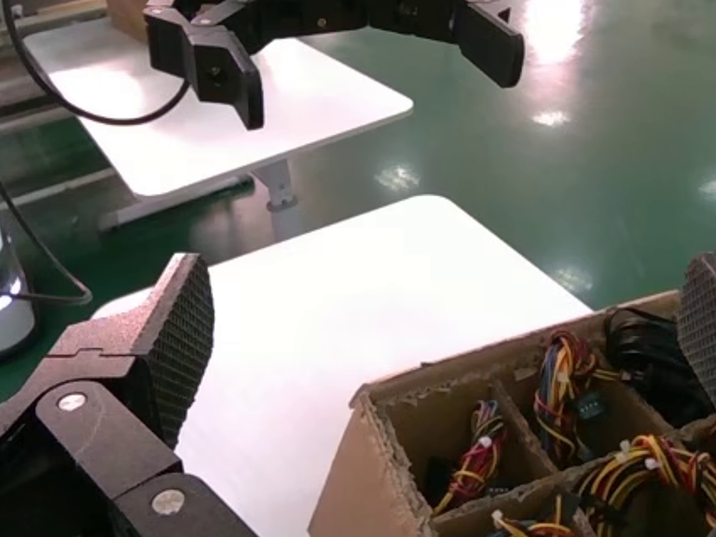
the box @ [350, 515] depth from viewpoint (m): 0.476
nearer to lens (the white side table @ [350, 311] / the spot at pixel [539, 471]): spot at pixel [539, 471]
